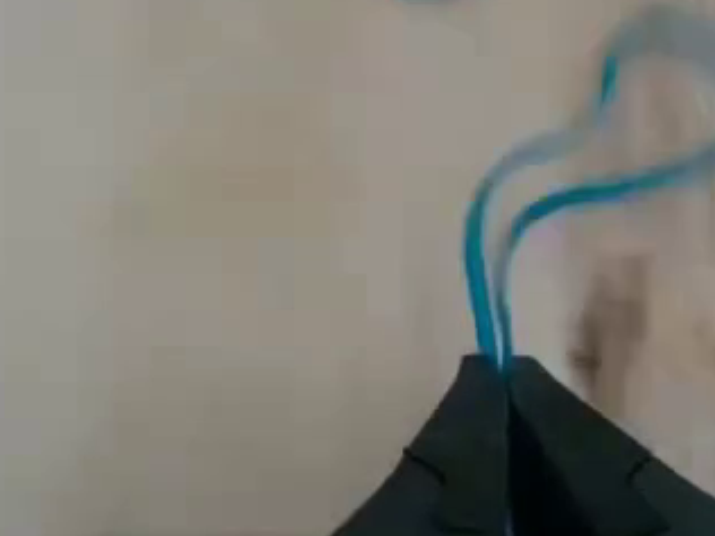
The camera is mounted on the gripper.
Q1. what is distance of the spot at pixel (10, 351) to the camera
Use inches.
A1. 5.1

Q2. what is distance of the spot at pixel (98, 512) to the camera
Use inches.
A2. 4.9

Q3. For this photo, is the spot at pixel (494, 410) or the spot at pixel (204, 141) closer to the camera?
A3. spot at pixel (494, 410)

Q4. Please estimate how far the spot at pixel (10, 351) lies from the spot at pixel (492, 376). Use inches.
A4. 3.3

